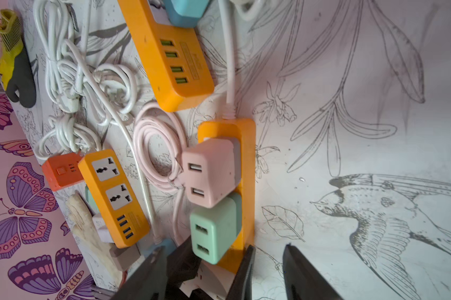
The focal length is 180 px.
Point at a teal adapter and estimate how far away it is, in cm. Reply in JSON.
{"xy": [185, 11], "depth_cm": 14.8}
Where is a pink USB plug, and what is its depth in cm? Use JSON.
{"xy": [210, 160], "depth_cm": 11.3}
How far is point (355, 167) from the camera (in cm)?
14.3
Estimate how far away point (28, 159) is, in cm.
62.8
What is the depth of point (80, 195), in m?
0.471
